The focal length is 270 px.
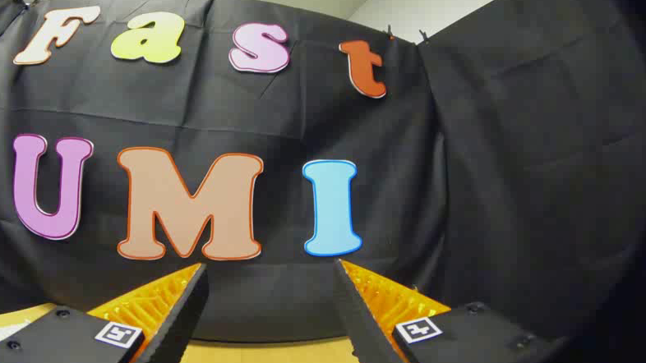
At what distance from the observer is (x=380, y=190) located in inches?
33.36

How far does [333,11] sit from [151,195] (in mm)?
2963

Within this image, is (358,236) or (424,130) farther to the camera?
(424,130)

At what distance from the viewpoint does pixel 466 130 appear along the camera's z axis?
965 mm

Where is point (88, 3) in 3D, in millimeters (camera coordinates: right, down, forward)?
(-928, -823, 501)

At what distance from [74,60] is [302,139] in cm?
82.0

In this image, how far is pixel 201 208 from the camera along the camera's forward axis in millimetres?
599

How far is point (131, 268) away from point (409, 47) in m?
1.548

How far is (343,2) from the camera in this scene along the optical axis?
2258mm

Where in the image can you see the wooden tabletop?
[267,359]

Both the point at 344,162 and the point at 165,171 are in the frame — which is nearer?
the point at 165,171

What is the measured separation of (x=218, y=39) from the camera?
0.720 metres

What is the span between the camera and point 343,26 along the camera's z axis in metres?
0.971

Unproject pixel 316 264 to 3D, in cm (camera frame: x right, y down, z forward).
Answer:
(-0.9, 26.4, 71.3)

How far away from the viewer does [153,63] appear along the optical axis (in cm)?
59.5

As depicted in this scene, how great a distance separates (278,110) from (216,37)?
389 mm

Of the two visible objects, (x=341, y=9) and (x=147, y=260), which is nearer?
(x=147, y=260)

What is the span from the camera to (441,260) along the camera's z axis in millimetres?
940
